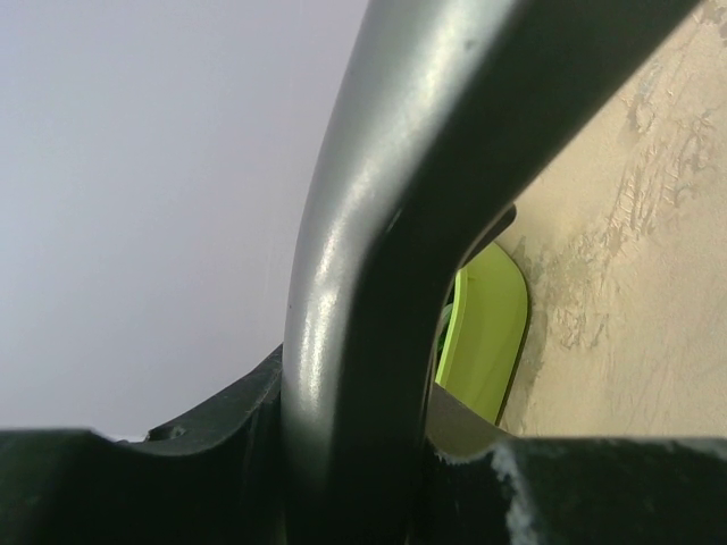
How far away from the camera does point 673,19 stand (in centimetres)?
4.4

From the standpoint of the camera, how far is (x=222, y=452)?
5.8cm

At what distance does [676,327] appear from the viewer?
0.796 feet

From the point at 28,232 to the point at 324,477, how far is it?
25.70 inches

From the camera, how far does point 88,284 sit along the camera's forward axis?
0.588 meters

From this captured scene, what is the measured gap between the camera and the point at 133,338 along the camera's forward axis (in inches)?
24.35

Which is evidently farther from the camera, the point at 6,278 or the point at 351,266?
the point at 6,278

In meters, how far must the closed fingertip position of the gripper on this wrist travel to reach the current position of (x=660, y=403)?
0.203

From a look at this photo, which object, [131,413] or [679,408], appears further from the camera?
[131,413]

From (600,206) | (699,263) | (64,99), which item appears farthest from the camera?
(64,99)

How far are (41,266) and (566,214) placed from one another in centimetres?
62.5

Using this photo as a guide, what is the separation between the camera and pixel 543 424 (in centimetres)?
34.7

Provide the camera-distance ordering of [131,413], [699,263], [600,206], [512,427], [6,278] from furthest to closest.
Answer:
[131,413]
[6,278]
[512,427]
[600,206]
[699,263]

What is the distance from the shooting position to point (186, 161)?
0.579 m

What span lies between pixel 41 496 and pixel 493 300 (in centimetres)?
35.4

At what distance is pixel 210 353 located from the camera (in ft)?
2.121

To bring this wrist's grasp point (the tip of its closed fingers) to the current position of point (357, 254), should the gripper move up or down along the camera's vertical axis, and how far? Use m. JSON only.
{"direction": "up", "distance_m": 0.027}

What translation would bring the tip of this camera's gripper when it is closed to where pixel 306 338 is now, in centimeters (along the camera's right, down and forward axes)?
(-0.2, -1.5, -8.1)

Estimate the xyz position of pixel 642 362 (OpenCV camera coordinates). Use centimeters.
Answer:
(16.2, 5.2, 26.2)

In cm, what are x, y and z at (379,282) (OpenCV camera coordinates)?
(0.1, 0.1, 6.0)

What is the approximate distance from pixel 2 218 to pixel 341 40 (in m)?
0.485

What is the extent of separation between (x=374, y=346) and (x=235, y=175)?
58.0cm

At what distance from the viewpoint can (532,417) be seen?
362mm

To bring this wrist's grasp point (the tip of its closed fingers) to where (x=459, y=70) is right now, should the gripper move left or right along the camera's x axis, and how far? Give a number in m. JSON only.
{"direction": "right", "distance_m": 0.018}

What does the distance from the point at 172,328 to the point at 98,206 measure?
189mm

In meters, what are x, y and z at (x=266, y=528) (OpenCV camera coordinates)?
(-0.018, 0.043, 0.074)

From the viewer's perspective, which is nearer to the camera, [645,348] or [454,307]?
[645,348]
